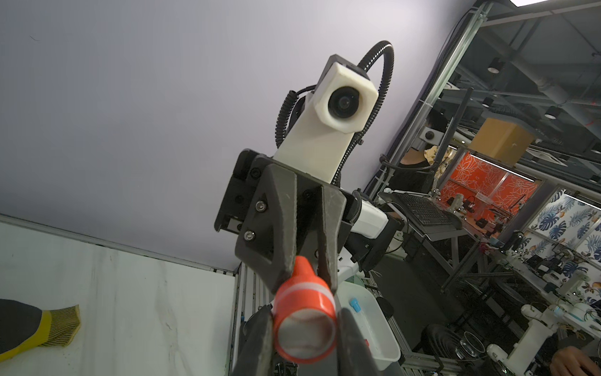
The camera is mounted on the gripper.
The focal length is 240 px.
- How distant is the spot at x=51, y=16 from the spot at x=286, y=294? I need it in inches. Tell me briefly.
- approx 28.4 inches
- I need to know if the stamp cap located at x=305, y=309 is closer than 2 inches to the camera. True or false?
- false
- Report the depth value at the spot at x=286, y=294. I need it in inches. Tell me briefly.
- That's 3.6 inches.
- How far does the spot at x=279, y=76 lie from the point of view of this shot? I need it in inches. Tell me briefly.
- 23.2 inches from the camera.
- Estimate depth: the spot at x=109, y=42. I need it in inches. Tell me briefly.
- 20.3 inches from the camera.
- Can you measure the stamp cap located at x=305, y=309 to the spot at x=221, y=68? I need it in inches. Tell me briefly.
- About 23.5 inches, straight-line.
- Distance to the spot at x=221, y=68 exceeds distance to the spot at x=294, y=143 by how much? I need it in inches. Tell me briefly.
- Roughly 15.3 inches.
